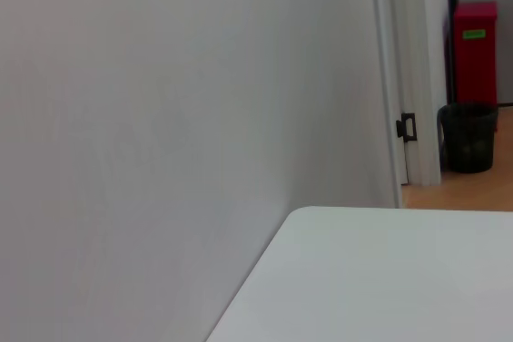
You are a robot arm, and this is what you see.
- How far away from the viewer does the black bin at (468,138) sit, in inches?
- The camera is 93.4 in from the black bin at (468,138).
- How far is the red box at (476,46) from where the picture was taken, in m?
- 2.654 m, roughly.
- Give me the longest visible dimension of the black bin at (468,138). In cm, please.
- close to 31.1 cm
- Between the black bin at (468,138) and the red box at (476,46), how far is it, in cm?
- The distance is about 53.8 cm.
